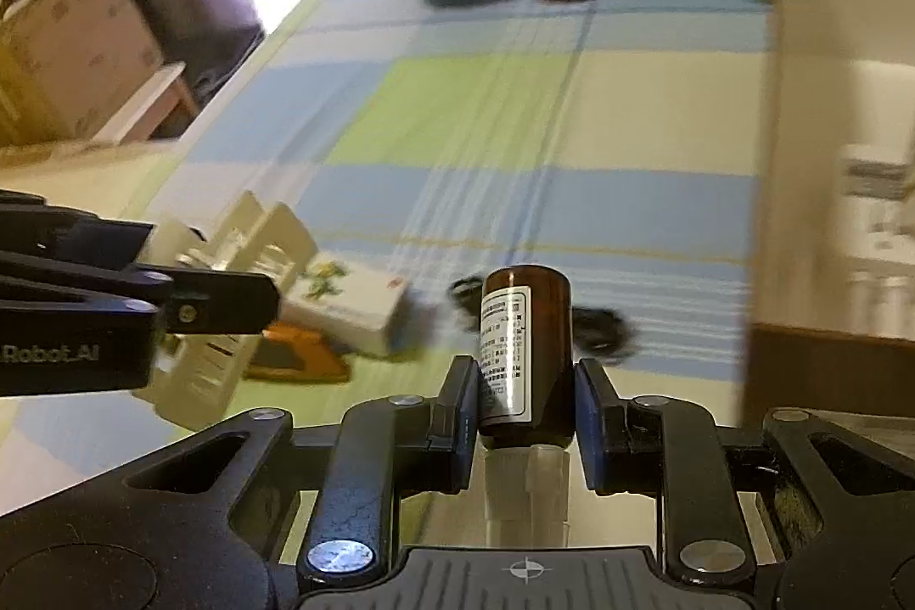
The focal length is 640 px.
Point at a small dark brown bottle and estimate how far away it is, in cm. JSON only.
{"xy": [524, 310], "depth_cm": 14.0}
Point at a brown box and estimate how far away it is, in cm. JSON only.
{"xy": [878, 8], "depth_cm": 39.6}
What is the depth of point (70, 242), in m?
0.17
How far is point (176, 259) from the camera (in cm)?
18.7
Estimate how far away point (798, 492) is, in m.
0.07
